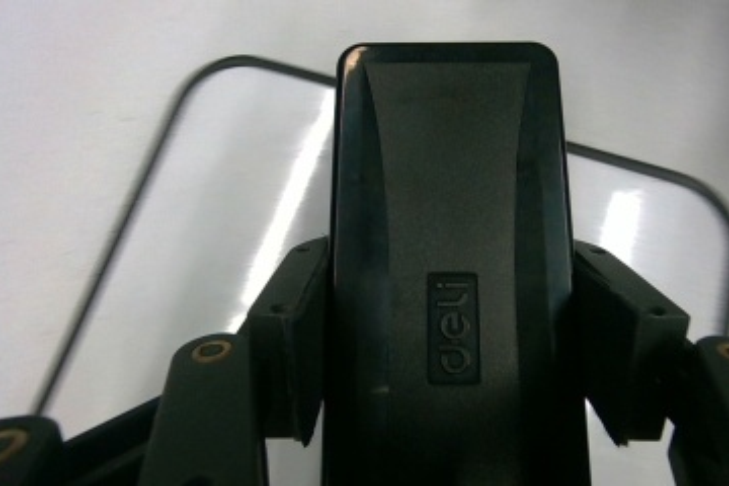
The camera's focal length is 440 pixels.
- length the small dark badge at pixel (452, 288) please
- 0.019 m
- Report the depth value at the small dark badge at pixel (452, 288).
- 0.078 m
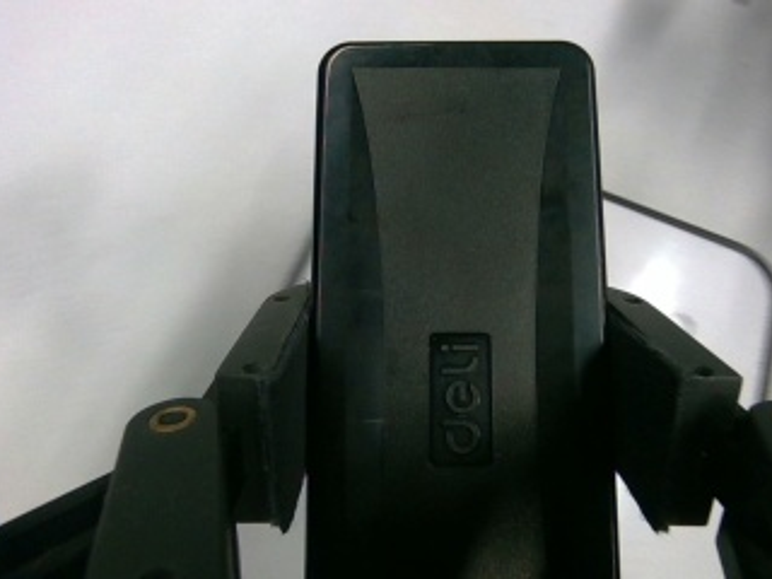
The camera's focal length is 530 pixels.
- Report the depth value at the small dark badge at pixel (459, 351).
- 0.077 m
